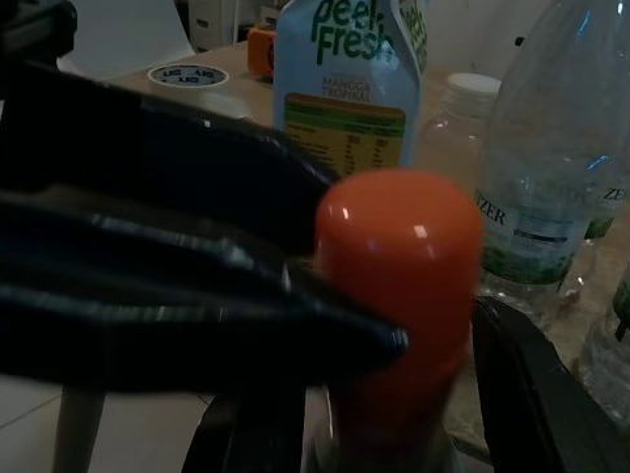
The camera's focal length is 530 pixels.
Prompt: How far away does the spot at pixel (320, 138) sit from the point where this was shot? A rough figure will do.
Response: About 234 mm.

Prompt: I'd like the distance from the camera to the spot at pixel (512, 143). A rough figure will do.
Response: About 223 mm.

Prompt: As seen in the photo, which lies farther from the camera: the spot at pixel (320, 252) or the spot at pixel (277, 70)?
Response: The spot at pixel (277, 70).

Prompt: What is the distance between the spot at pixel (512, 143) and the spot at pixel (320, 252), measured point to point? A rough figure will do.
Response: About 177 mm.

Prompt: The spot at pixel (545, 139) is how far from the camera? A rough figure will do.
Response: About 213 mm.

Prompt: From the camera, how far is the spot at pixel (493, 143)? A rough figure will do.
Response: About 232 mm.

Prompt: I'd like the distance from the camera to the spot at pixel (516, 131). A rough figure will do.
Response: About 220 mm.

